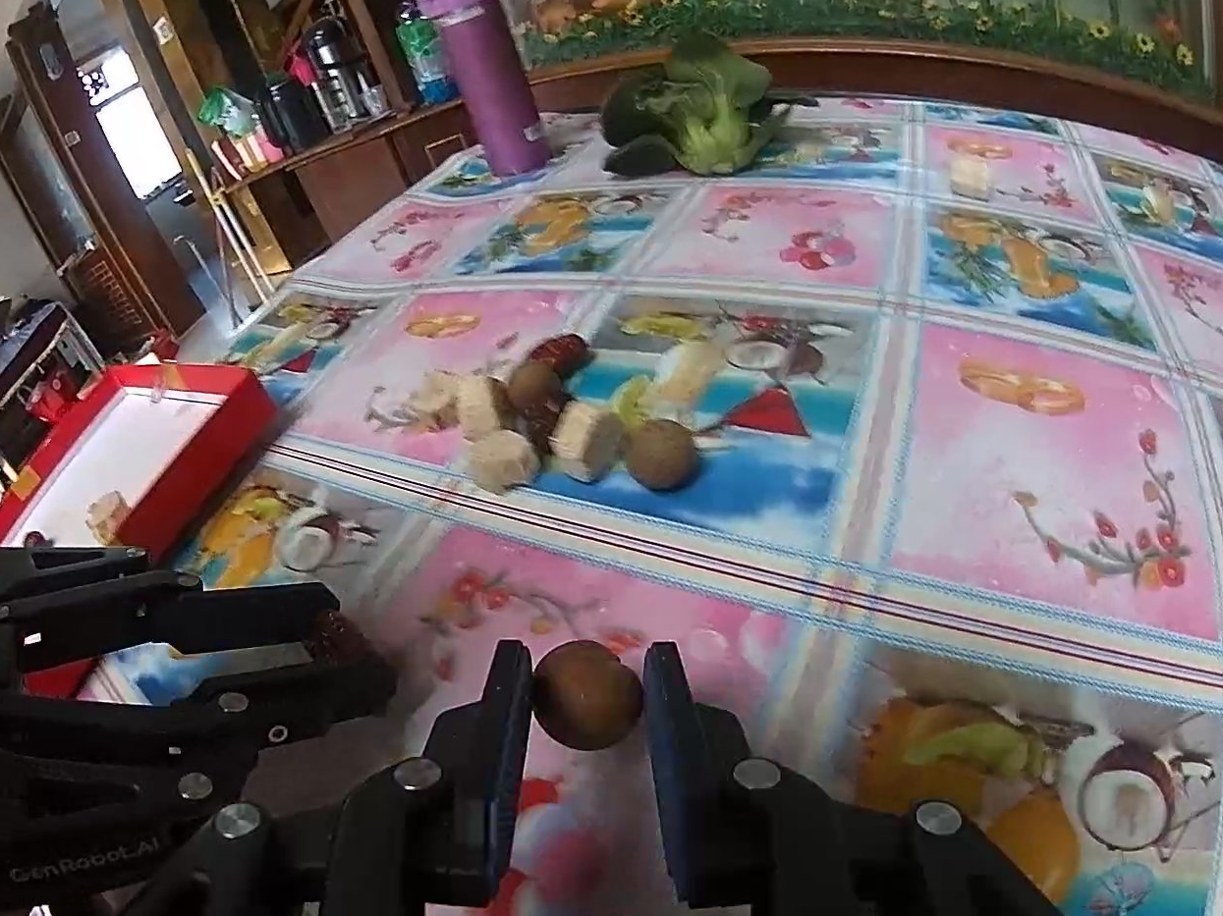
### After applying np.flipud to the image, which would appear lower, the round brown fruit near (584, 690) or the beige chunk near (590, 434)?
The beige chunk.

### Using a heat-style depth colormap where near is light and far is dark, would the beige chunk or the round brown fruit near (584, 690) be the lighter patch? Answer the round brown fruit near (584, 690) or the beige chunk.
The round brown fruit.

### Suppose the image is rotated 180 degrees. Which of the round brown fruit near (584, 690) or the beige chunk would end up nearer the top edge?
The round brown fruit.

